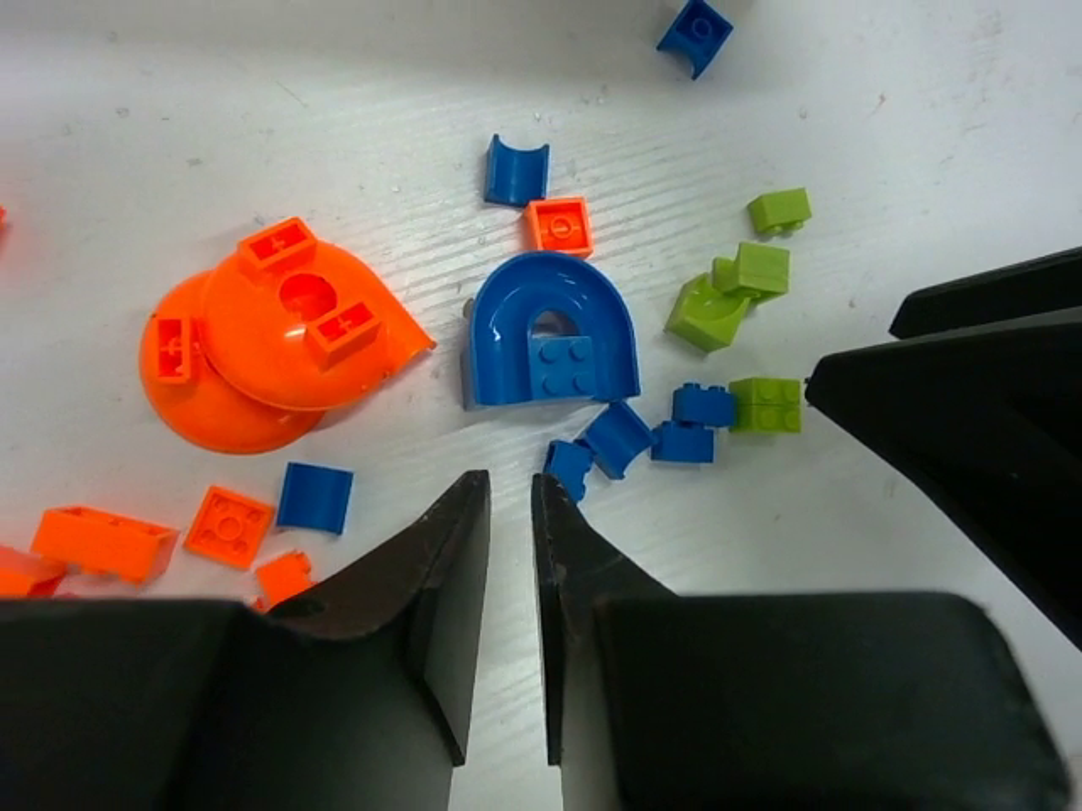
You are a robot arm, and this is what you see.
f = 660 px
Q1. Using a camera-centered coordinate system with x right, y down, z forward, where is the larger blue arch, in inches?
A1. [-0.3, -0.5, 6.6]

